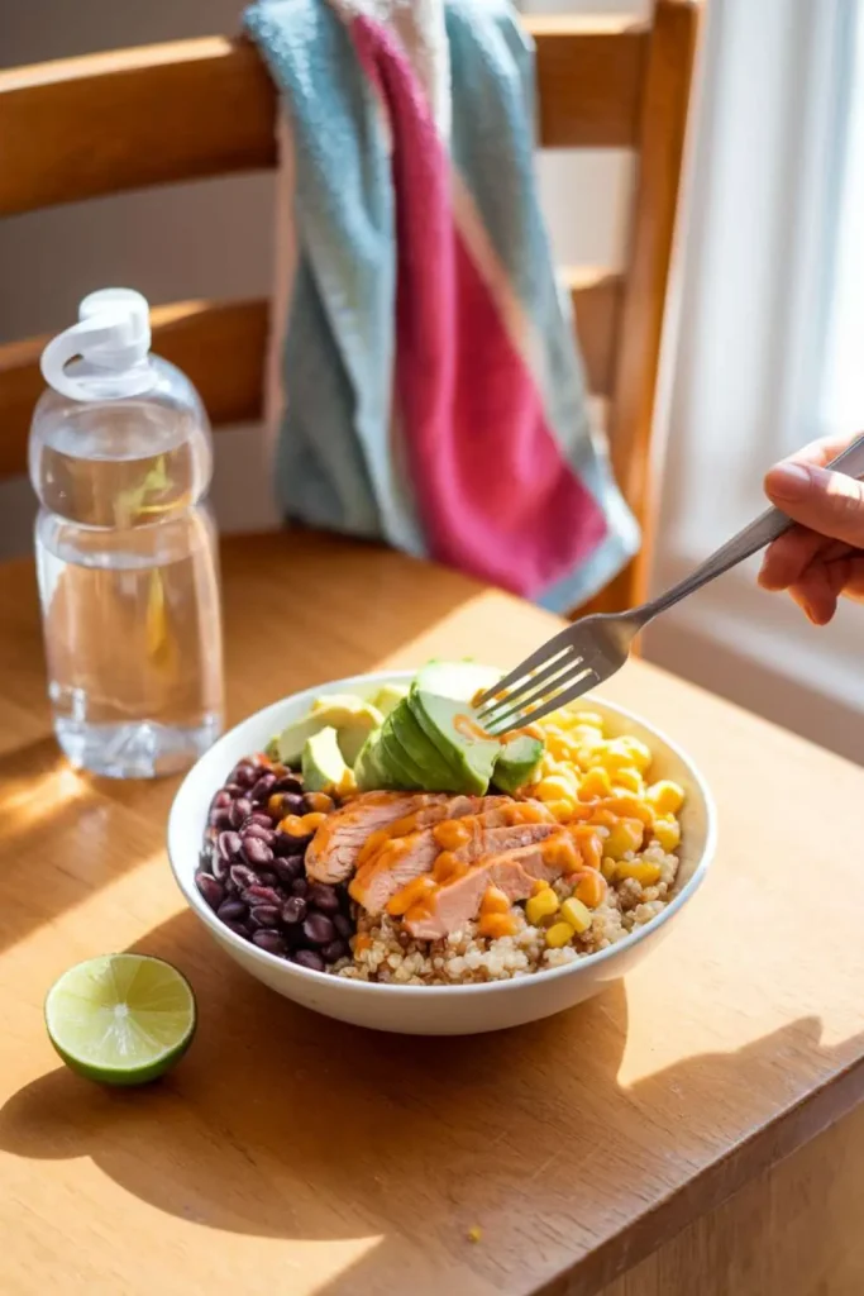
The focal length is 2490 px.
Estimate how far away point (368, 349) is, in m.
1.077
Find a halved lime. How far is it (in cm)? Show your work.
Position in the image: (120, 1018)
Opposite edges: (46, 1021), (195, 1015)
Apparent span = √((195 − 46)² + (1021 − 1015)²) = 149 px
Real span ≈ 5.0 cm
Distance from the camera = focal length × real span ÷ apparent span = 2490 × 5.0 ÷ 149 = 83.6 cm
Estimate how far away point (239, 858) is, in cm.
85.9
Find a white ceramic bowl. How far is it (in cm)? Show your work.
Position in the image: (433, 997)
Opposite edges: (172, 866), (673, 916)
Apparent span = √((673 − 172)² + (916 − 866)²) = 503 px
Real span ≈ 16.5 cm
Distance from the camera = focal length × real span ÷ apparent span = 2490 × 16.5 ÷ 503 = 81.7 cm
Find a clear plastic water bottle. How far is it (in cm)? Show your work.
Position in the image: (127, 548)
Opposite edges: (104, 291), (143, 773)
Apparent span = √((143 − 104)² + (773 − 291)²) = 484 px
Real span ≈ 18.8 cm
Distance from the camera = focal length × real span ÷ apparent span = 2490 × 18.8 ÷ 484 = 96.7 cm
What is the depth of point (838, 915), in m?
0.891
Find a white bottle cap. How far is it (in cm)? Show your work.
Position in the image: (103, 343)
Opposite edges: (56, 389), (147, 303)
Apparent span = √((147 − 56)² + (389 − 303)²) = 125 px
Real span ≈ 4.6 cm
Distance from the camera = focal length × real span ÷ apparent span = 2490 × 4.6 ÷ 125 = 91.6 cm
